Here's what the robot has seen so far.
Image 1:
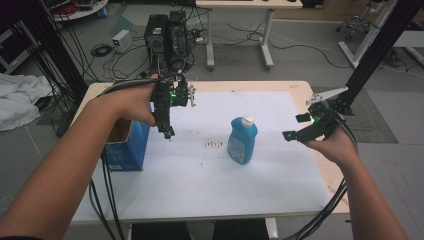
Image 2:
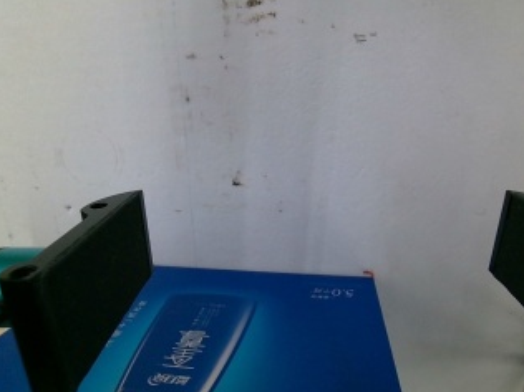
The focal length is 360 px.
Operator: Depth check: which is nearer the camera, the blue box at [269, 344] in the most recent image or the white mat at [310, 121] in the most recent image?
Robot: the blue box
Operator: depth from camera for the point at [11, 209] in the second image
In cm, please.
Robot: 34.2 cm
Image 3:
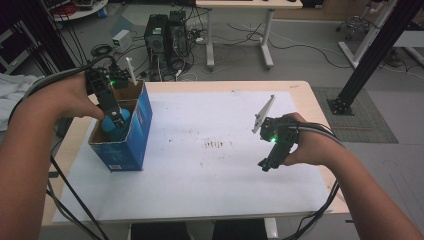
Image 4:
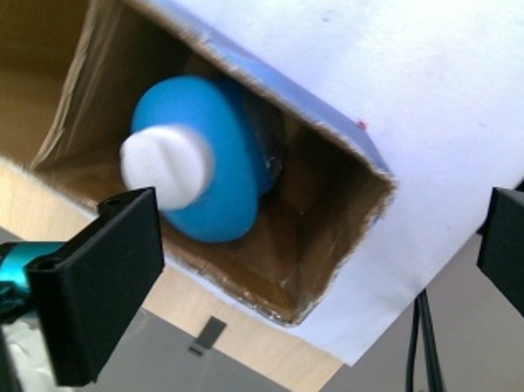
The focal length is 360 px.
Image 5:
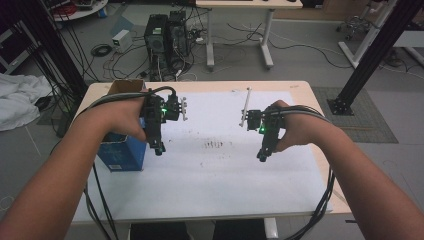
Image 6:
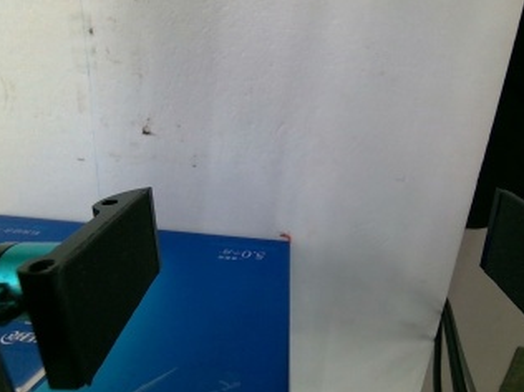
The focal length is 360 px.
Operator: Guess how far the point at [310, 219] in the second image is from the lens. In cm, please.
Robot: 29.7 cm
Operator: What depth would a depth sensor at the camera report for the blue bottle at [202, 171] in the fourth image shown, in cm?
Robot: 13.9 cm
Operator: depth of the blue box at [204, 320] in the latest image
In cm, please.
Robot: 19.9 cm
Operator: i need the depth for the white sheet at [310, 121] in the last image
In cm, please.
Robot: 26.5 cm
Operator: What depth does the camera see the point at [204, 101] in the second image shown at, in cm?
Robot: 28.5 cm
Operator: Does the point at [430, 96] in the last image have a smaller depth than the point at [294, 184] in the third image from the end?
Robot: yes
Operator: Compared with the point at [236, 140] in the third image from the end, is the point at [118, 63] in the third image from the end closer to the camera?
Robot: no
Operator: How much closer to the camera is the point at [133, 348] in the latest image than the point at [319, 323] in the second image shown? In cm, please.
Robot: 6.7 cm
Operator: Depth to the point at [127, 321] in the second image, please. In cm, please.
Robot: 25.1 cm
